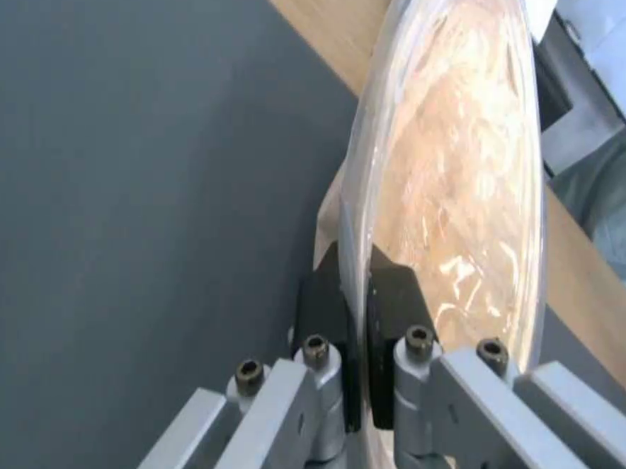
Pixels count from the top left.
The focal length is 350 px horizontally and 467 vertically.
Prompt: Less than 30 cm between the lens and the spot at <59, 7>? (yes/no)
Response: yes

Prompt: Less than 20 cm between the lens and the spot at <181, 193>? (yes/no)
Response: yes

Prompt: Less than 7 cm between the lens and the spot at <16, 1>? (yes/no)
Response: no

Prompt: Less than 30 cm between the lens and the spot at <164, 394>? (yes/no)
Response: yes

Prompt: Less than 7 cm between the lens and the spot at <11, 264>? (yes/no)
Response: no

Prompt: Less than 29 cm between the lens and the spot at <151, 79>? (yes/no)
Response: yes

